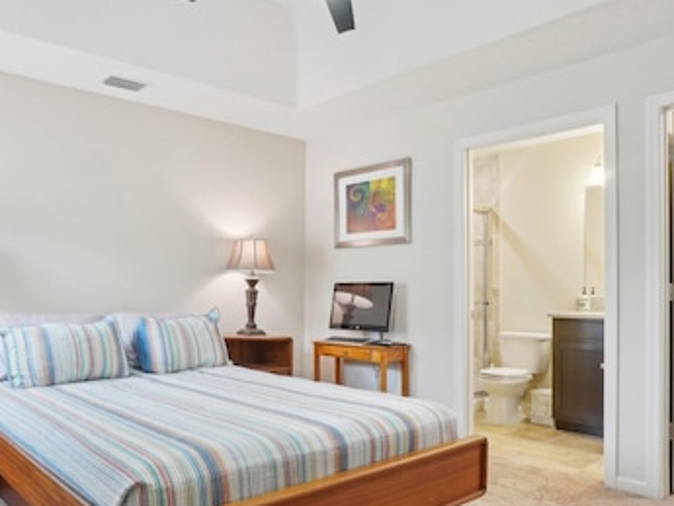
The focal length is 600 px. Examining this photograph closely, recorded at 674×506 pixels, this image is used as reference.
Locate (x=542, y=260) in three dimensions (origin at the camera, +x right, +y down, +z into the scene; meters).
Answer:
(1.74, 0.08, 5.42)

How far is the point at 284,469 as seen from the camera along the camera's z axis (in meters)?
1.89

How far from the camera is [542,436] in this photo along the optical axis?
4.56 meters

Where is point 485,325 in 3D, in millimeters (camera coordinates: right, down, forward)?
(1320, 672, 5614)

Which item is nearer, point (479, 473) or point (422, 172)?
point (479, 473)

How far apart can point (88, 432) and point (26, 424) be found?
1.67 ft

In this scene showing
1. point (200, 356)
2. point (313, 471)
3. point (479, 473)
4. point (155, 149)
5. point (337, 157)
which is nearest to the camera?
point (313, 471)

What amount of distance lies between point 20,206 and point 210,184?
4.69 feet

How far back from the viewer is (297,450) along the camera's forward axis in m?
1.96

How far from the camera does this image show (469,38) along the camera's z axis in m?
3.35

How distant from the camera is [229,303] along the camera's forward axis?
4598mm

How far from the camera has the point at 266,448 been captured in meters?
1.90

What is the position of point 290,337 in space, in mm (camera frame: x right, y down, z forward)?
(-383, 668, 4662)

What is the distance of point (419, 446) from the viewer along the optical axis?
2.39m

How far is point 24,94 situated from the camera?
355 centimetres

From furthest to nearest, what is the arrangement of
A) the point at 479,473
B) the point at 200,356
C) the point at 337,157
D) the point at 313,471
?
the point at 337,157, the point at 200,356, the point at 479,473, the point at 313,471

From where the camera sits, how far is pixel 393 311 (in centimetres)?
448

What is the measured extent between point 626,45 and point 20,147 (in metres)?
3.46

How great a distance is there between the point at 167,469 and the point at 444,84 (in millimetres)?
3054

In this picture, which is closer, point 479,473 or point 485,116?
point 479,473

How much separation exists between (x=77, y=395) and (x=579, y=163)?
4435 mm

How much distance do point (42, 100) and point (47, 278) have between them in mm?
1116

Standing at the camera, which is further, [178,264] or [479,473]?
[178,264]
